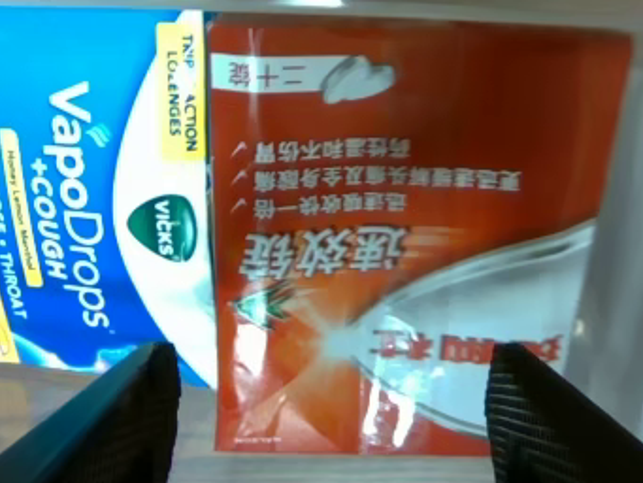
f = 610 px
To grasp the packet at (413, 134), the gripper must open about 2.9 inches.
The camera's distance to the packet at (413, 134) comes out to 4.5 inches.
